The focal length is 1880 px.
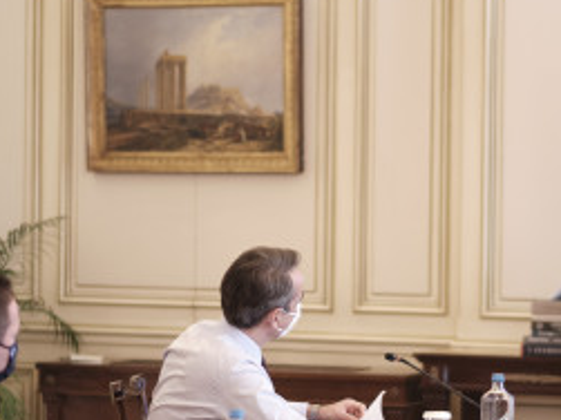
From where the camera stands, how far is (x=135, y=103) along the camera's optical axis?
7.77 meters

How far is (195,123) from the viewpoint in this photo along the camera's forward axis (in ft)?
25.2

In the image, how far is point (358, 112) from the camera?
7450mm

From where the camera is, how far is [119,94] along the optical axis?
7.79 meters

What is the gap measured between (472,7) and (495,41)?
155 millimetres

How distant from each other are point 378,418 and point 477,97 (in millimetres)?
2125

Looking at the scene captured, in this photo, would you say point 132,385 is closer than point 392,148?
Yes

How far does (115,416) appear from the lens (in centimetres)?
753

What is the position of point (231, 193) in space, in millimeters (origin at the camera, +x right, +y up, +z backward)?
(-199, 68, -7665)

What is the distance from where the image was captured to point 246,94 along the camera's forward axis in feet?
24.9

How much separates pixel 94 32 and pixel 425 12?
55.0 inches

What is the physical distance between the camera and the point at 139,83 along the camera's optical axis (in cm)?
776

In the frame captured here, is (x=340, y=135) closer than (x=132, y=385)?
No

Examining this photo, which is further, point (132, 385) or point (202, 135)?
point (202, 135)

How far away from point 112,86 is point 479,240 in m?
1.68

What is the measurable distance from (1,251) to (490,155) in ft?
6.71

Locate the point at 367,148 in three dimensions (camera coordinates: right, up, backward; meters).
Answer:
(0.34, 0.24, -7.45)

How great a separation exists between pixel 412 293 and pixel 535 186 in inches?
25.6

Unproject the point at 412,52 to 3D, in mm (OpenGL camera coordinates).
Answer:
(516, 617, -7390)

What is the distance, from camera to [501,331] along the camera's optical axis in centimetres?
720

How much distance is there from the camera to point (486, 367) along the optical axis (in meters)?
6.99
